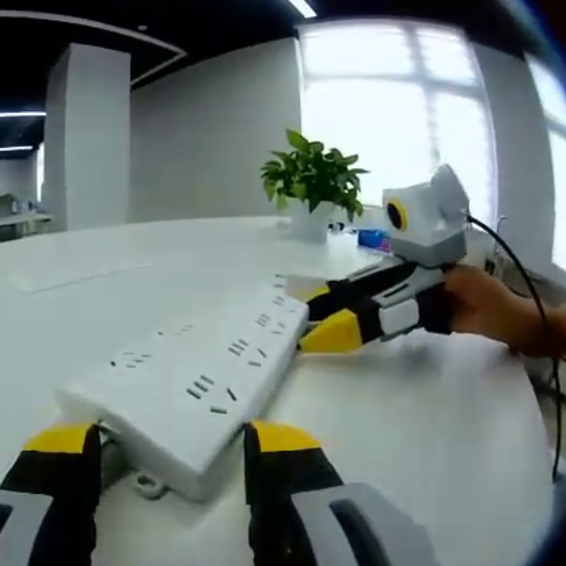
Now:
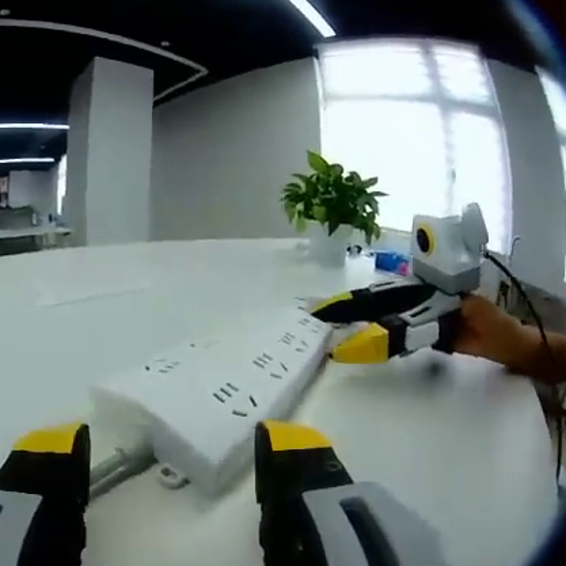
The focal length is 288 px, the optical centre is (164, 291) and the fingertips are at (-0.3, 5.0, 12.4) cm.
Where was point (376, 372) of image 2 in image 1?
[357, 358]
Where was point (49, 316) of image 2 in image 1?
[24, 305]
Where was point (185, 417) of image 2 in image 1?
[158, 419]
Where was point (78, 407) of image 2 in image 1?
[48, 410]
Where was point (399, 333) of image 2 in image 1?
[372, 316]
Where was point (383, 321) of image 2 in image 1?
[354, 305]
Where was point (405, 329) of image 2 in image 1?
[377, 311]
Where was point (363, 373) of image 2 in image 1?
[343, 360]
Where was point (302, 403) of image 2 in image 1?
[281, 393]
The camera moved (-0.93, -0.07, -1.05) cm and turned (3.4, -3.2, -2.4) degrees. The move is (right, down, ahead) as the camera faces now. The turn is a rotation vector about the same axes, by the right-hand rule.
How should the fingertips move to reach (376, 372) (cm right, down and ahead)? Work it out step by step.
In image 1: (357, 358)
Lens distortion: too large to triangulate
Depth by eye ~ 19.8 cm
Right of the camera ~ 18.9 cm
Down from the camera ~ 7.2 cm
From the fingertips = (right, down, depth) - fingertips = (18.9, 7.2, 19.8) - (-0.3, 5.0, 12.4) = (19.2, 2.2, 7.4) cm
Between the fingers? no
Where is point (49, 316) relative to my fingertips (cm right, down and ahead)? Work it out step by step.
In image 1: (24, 305)
Lens distortion: too large to triangulate
Depth by eye ~ 32.6 cm
Right of the camera ~ -13.8 cm
Down from the camera ~ 3.1 cm
From the fingertips = (right, down, depth) - fingertips = (-13.8, 3.1, 32.6) - (-0.3, 5.0, 12.4) = (-13.5, -1.9, 20.2) cm
Between the fingers? no
